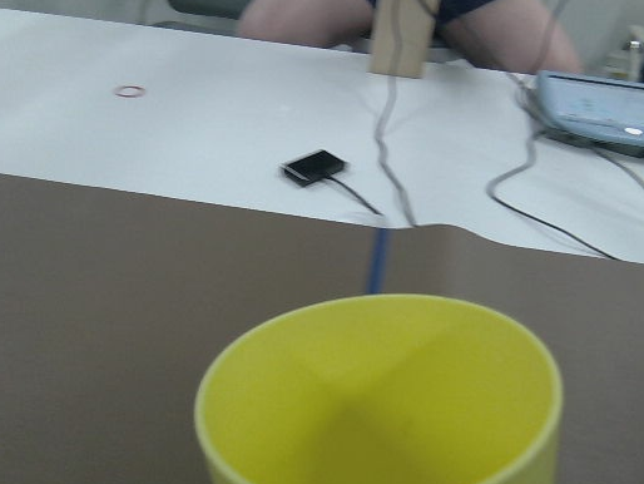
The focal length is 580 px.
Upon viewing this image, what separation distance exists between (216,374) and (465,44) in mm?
947

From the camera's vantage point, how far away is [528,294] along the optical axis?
1.374 ft

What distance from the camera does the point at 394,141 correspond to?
2.361ft

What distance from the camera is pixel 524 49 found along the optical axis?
36.94 inches

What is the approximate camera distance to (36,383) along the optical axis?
0.323 m

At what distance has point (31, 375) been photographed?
327 mm

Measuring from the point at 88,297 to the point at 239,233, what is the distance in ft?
0.383

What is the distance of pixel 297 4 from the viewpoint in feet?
3.184

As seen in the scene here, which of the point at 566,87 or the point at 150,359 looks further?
the point at 566,87

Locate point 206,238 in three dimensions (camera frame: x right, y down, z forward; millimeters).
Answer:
(-86, -2, 436)

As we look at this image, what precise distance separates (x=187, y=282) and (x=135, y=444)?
0.398 ft

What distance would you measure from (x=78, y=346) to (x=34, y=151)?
38.4cm

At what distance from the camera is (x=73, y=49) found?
0.871m

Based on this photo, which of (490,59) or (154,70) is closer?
(154,70)

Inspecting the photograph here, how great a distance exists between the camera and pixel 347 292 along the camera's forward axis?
1.324 feet

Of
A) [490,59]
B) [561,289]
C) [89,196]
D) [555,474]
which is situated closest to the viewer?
[555,474]

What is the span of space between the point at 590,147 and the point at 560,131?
44mm

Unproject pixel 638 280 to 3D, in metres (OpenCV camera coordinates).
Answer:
(0.243, 0.029, 0.437)

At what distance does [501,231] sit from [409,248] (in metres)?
0.169

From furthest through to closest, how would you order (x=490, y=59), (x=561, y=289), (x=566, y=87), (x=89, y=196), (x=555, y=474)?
1. (x=490, y=59)
2. (x=566, y=87)
3. (x=89, y=196)
4. (x=561, y=289)
5. (x=555, y=474)

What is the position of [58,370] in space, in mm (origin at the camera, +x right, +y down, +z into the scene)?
(-147, 72, 331)

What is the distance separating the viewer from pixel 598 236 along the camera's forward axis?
58.2 cm

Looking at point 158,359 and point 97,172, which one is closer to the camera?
point 158,359
